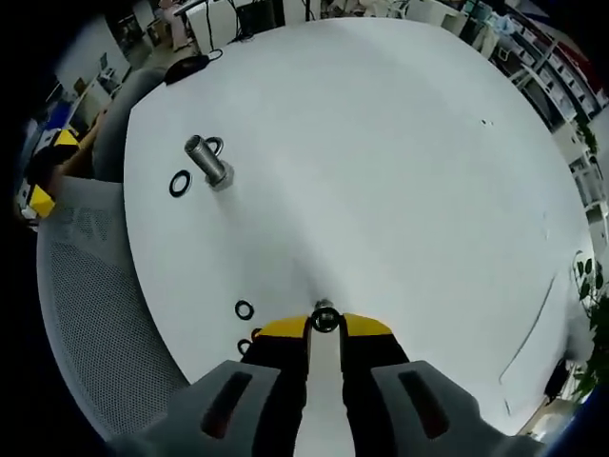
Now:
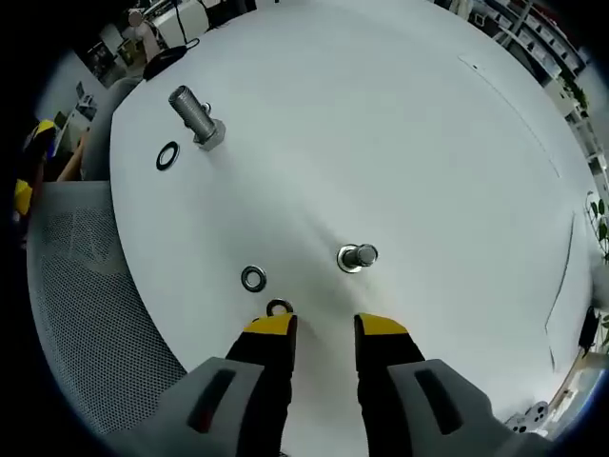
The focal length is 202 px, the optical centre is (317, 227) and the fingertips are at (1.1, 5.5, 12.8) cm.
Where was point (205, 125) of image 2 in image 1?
[216, 169]
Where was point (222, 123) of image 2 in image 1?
[231, 167]
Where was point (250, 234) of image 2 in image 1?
[246, 275]
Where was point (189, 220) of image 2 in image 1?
[197, 251]
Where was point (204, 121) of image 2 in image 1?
[215, 166]
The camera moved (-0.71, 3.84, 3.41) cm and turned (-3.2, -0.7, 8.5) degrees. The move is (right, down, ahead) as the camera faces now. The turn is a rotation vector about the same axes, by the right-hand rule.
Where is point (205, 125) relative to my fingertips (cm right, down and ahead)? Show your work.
Same point in image 1: (216, 169)
Lens distortion: too large to triangulate
Estimated depth ≈ 13.8 cm
Right of the camera ≈ -9.7 cm
Down from the camera ≈ -8.8 cm
Offset = (right, down, depth) - fingertips = (-9.7, -8.8, 13.8) - (1.1, 5.5, 12.8) = (-10.8, -14.3, 1.0) cm
Between the fingers? no
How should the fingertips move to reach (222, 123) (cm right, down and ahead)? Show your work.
Same point in image 1: (231, 167)
Lens distortion: too large to triangulate
Estimated depth ≈ 15.6 cm
Right of the camera ≈ -9.0 cm
Down from the camera ≈ -9.8 cm
Offset = (right, down, depth) - fingertips = (-9.0, -9.8, 15.6) - (1.1, 5.5, 12.8) = (-10.1, -15.3, 2.8) cm
Between the fingers? no
